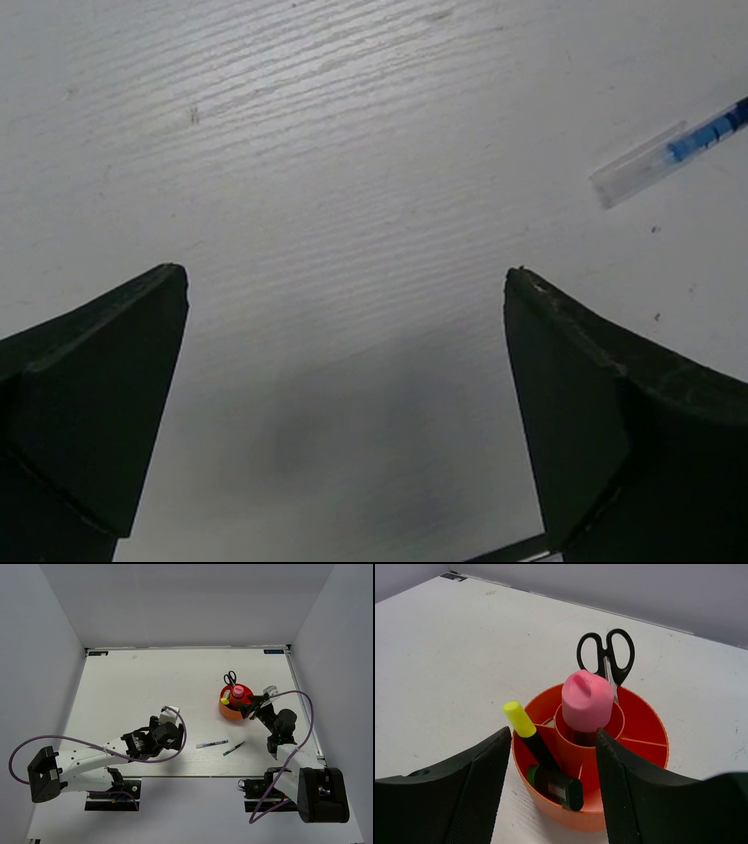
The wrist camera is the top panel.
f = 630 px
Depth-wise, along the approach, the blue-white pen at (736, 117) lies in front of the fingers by 100 millimetres.
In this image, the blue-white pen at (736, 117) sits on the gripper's right.
